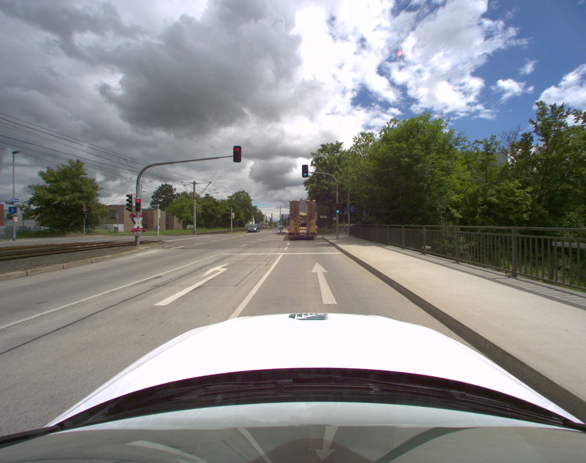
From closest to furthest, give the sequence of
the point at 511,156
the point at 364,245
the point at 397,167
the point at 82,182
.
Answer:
1. the point at 364,245
2. the point at 397,167
3. the point at 511,156
4. the point at 82,182

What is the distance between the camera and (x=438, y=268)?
6747 mm

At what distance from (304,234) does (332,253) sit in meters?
8.90

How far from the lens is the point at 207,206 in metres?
56.2

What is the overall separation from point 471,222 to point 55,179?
43.4 meters

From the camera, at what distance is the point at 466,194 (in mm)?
18937

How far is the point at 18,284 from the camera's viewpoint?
6.98m

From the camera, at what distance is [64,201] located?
29750 mm

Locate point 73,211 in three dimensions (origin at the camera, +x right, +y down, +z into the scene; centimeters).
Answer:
(-2708, -251, 3120)

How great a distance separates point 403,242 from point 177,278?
9.94 meters

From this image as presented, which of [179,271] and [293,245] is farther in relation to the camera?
[293,245]

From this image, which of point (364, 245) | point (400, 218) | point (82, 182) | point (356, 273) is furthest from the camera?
point (82, 182)

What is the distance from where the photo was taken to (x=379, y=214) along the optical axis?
1971 cm

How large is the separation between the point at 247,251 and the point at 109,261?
6.01 meters

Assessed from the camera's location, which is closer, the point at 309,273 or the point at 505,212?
the point at 309,273

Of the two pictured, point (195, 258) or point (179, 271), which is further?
point (195, 258)

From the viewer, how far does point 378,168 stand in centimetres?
1580

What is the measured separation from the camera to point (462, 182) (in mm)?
19016

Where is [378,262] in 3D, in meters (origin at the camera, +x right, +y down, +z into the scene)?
(2.94, 1.03, 8.06)

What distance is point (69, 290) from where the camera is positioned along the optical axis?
6195mm

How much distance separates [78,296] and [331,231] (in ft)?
97.1

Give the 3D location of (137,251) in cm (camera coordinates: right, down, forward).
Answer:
(-849, 107, 1373)

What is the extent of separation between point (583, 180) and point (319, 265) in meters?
22.2
